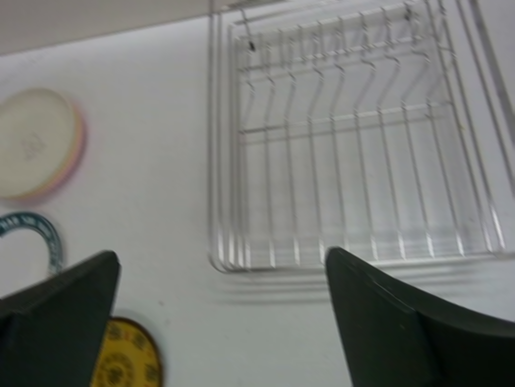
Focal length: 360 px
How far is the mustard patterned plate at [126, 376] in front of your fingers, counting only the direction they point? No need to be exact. 52 mm
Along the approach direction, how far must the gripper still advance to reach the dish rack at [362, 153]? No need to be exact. 285 mm
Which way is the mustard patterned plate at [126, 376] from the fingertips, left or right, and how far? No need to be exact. left by 132 mm
